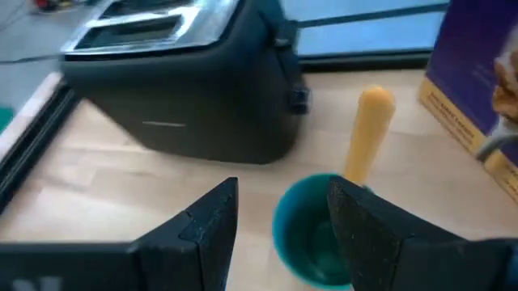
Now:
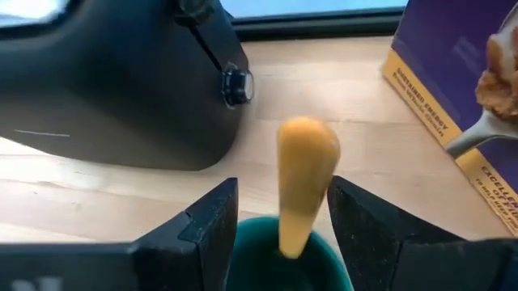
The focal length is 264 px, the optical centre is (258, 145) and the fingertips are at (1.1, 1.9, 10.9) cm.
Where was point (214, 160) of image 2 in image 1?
[275, 157]
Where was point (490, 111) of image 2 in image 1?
[505, 116]
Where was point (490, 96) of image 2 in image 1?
[502, 104]
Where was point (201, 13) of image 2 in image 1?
[288, 44]
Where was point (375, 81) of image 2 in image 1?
[413, 103]
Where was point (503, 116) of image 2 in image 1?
[514, 119]
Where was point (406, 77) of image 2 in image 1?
[438, 98]
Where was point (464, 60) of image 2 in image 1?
[482, 79]
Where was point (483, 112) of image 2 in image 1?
[499, 118]
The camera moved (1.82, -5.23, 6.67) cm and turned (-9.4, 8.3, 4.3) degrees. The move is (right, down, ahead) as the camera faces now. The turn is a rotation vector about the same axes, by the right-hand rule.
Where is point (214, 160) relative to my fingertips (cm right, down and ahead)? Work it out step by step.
Match in image 1: (275, 157)
Lens distortion: small
Without the rotation = (275, 157) rotated by (9.4, -8.3, -4.3) degrees = (236, 114)
Shift in y = 114 - 160 = -46 px
Pixels from centre = 114 - 145 = -31 px
Depth = (focal length × move down - pixels from centre × move ahead) / shift = (264 × (-5.23) - (-31) × 6.67) / (-46) = (-1380.72 - (-206.77)) / (-46) = -1173.95 / (-46) = 25.5 cm
Right of the camera = (x - centre x) × depth / focal length = (214 - 258) × 25.5 / 264 = -4.2 cm
Down from the camera = (y - centre y) × depth / focal length = (160 - 145) × 25.5 / 264 = 1.4 cm
Offset = (right, down, depth) - fingertips = (-4.2, 1.4, 25.5) - (1.1, 1.9, 10.9) = (-5.3, -0.5, 14.6) cm
Between the fingers? no
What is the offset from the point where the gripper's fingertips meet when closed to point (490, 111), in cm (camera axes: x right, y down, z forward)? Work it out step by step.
Match in image 1: (505, 116)
Lens distortion: small
Without the rotation = (505, 116) rotated by (9.4, -8.3, -4.3) degrees = (444, 61)
Shift in y = 61 - 111 = -50 px
Pixels from centre = 61 - 145 = -84 px
Depth = (focal length × move down - pixels from centre × move ahead) / shift = (264 × (-5.23) - (-84) × 6.67) / (-50) = (-1380.72 - (-560.28)) / (-50) = -820.44 / (-50) = 16.4 cm
Right of the camera ≈ 14.7 cm
Down from the camera ≈ -2.1 cm
Offset = (right, down, depth) - fingertips = (14.7, -2.1, 16.4) - (1.1, 1.9, 10.9) = (13.6, -4.0, 5.5) cm
Between the fingers? no
